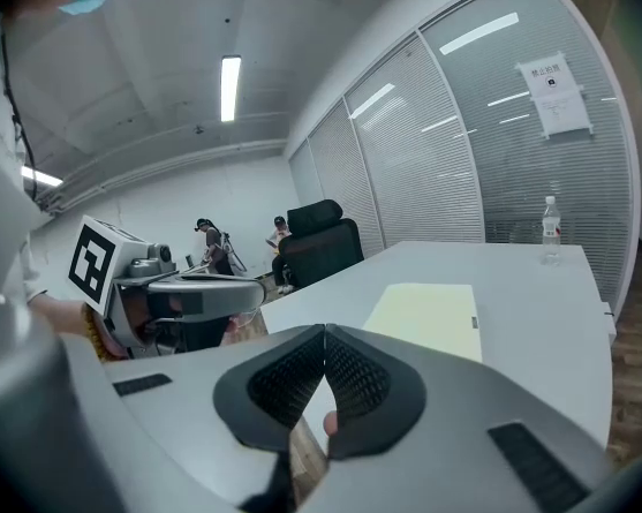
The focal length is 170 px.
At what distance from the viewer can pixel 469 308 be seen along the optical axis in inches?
11.68

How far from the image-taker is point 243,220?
3500 millimetres

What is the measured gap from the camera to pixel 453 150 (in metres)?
0.956

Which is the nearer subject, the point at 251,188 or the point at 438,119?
the point at 438,119

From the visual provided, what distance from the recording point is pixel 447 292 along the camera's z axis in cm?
37.9

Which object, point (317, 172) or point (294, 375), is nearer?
point (294, 375)

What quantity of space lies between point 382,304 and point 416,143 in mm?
1459

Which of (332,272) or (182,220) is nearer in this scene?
(332,272)

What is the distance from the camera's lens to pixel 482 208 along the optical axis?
94.0 cm

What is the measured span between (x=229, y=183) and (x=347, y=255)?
343.3cm

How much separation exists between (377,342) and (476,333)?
30.5 centimetres

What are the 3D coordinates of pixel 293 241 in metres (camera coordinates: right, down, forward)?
(-0.153, -0.082, 0.954)

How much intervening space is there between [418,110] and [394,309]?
62.08 inches

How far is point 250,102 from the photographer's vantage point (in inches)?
99.13

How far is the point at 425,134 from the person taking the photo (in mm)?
1078

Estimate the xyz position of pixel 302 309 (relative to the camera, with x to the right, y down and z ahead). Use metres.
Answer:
(-0.068, 0.197, 0.634)

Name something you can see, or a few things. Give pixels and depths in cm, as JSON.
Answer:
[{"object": "book", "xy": [428, 314], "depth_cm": 33.9}]

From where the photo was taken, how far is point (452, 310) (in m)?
0.315
